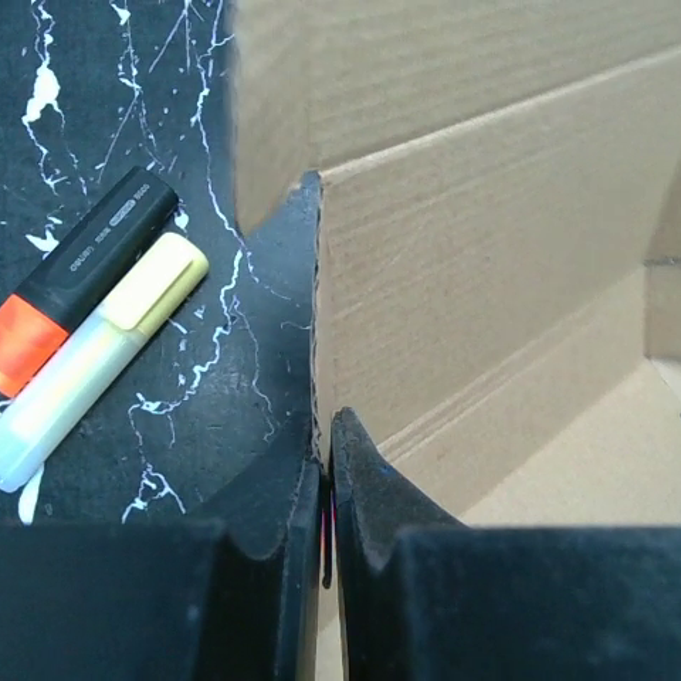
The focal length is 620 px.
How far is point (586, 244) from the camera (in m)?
0.20
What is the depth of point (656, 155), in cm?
19.4
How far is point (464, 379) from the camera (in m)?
0.19
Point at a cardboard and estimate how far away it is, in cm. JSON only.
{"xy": [562, 149], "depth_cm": 16.2}
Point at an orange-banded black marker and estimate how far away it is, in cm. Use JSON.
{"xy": [78, 273], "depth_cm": 24.0}
